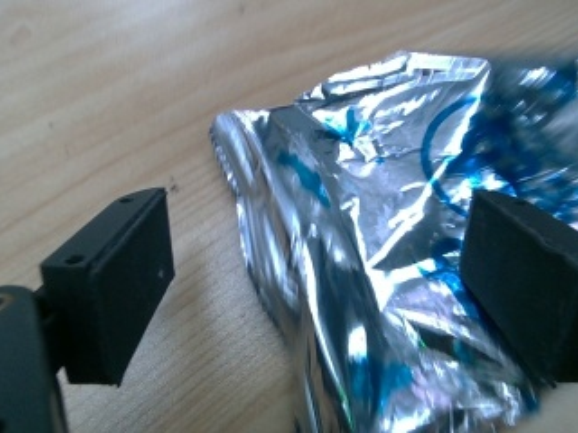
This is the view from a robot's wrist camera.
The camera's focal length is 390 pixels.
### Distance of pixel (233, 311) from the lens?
It's 111 mm away.

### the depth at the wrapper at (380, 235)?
Depth: 93 mm.

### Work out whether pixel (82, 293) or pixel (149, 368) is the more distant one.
Pixel (149, 368) is farther.

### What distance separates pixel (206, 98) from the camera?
I'd estimate 138 mm.

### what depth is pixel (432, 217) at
Approximately 96 mm.

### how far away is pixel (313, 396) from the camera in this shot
About 83 mm.

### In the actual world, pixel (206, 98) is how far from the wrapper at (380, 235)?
Roughly 82 mm in a straight line.

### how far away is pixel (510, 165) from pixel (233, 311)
It comes to 84 mm.

